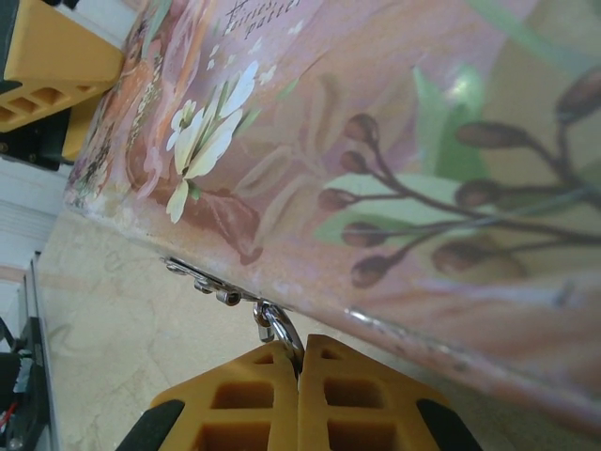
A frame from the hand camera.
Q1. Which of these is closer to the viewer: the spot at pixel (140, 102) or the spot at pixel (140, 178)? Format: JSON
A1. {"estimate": "spot at pixel (140, 178)"}

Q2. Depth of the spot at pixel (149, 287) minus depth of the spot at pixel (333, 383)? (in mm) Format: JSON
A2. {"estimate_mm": 195}

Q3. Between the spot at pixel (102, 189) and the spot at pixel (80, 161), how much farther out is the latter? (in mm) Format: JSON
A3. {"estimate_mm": 34}

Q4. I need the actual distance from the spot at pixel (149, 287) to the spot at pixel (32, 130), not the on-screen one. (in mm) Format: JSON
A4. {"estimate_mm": 125}

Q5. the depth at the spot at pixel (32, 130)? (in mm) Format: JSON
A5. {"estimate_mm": 196}

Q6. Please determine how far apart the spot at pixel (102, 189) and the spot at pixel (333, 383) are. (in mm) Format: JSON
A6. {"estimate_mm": 88}

